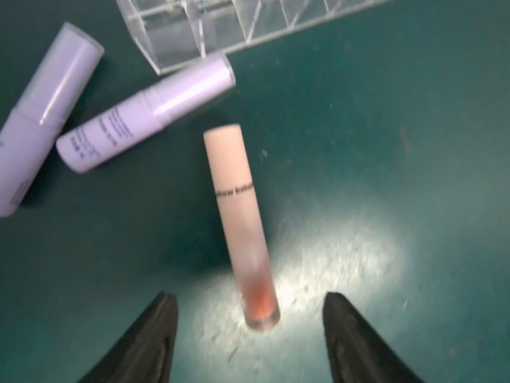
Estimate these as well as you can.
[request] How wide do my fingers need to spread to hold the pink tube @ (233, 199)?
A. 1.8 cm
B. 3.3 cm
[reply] A
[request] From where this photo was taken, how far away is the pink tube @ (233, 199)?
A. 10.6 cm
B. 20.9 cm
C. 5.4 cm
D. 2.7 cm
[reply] A
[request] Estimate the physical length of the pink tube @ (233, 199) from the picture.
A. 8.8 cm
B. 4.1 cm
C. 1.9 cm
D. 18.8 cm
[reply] A
